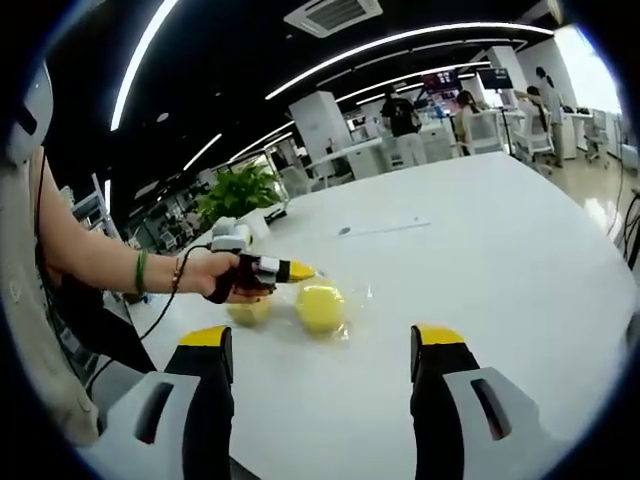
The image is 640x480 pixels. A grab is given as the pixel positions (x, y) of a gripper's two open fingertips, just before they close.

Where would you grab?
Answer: [[296, 316], [342, 290]]

